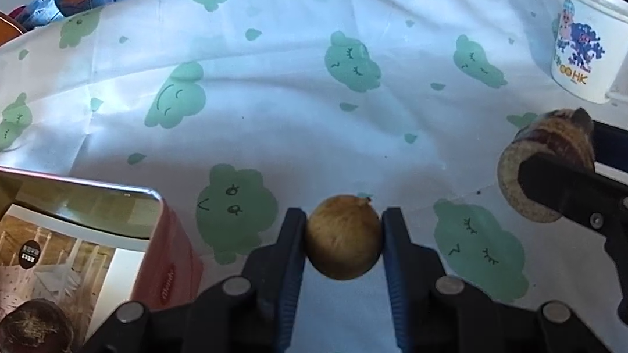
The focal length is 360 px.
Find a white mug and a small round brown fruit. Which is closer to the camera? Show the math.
White mug: pixel (600, 29), depth: about 24.1 cm
Small round brown fruit: pixel (342, 231), depth: about 10.3 cm
Comparison: 10.3 < 24.1
Answer: small round brown fruit
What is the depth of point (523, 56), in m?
0.334
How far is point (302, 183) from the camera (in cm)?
19.8
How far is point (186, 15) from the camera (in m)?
0.279
